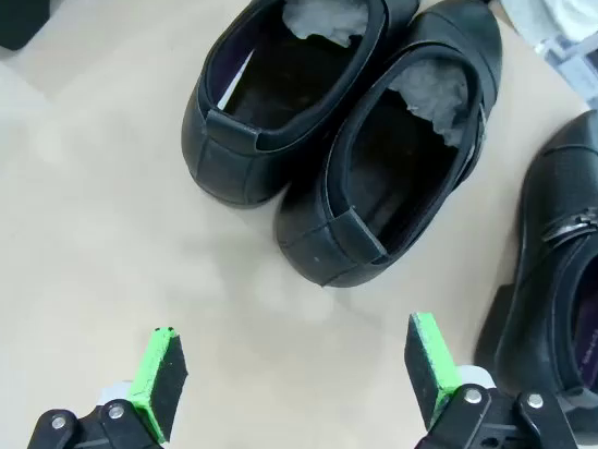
Which one is less deep in the scene, the spot at pixel [416, 45] or the spot at pixel [502, 52]? Reply in plain English. The spot at pixel [416, 45] is nearer the lens.
Please tell me whether the spot at pixel [476, 226] or the spot at pixel [550, 342] is farther from the camera. Reply in plain English. The spot at pixel [476, 226] sits farther back.
Distance of the spot at pixel [233, 263] from camera < 98 mm? Return a boolean. False
Guess how far the spot at pixel [292, 344] is from the lens. Reply in plain English. It's 244 mm away.
distance camera the spot at pixel [244, 258]
Reply in plain English. The camera is 246 mm from the spot at pixel [244, 258].
From the spot at pixel [502, 52], how far is the spot at pixel [550, 342]? Reply in plain English. I'd say 231 mm.
